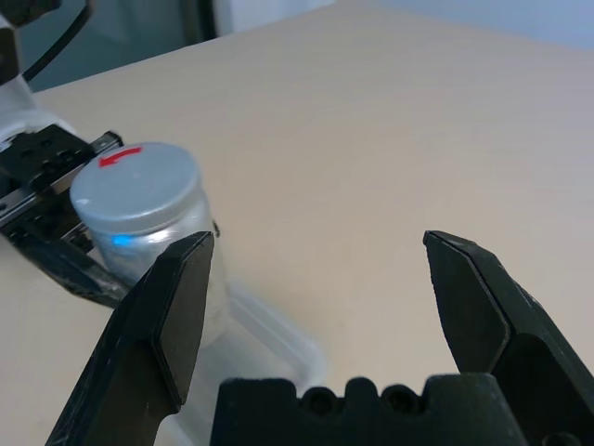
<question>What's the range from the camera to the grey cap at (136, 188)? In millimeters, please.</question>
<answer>About 150 millimeters from the camera.</answer>
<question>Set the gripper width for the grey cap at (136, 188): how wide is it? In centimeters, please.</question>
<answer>That'd be about 5.1 centimeters.</answer>
